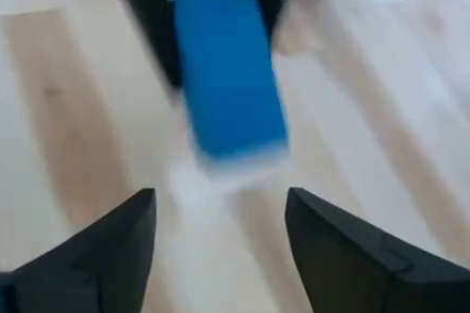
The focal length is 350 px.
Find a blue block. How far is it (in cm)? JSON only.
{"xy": [230, 79], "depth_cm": 12.3}
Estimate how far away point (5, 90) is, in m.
0.193
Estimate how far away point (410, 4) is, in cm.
33.7
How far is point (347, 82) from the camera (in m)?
0.273
